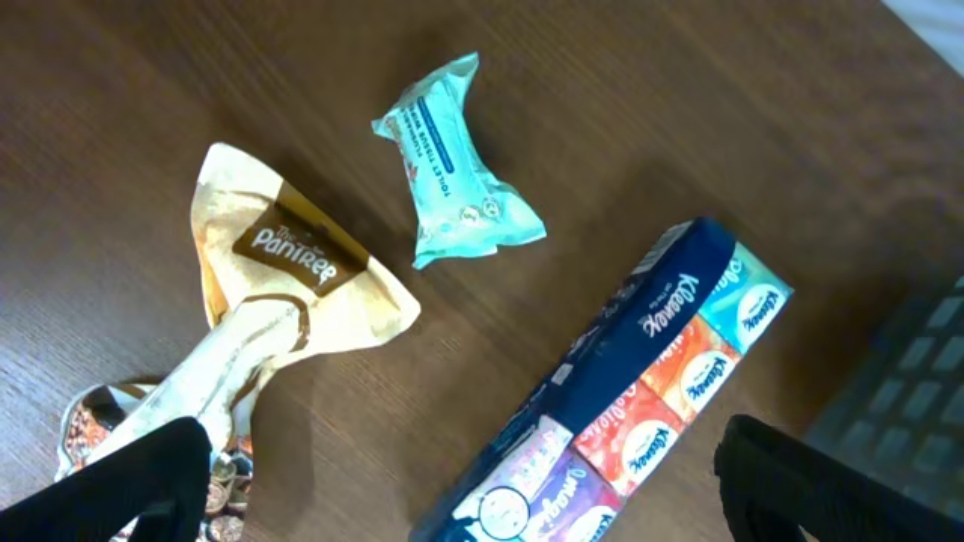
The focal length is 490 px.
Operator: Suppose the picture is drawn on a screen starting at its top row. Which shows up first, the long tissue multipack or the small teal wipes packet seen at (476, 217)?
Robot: the small teal wipes packet
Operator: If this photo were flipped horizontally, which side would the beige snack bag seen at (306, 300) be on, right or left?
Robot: right
